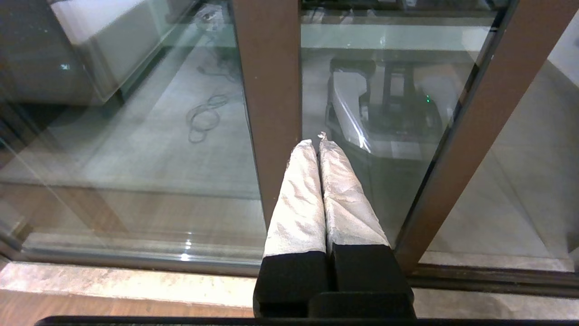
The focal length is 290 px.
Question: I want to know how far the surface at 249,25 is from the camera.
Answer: 11.9 in

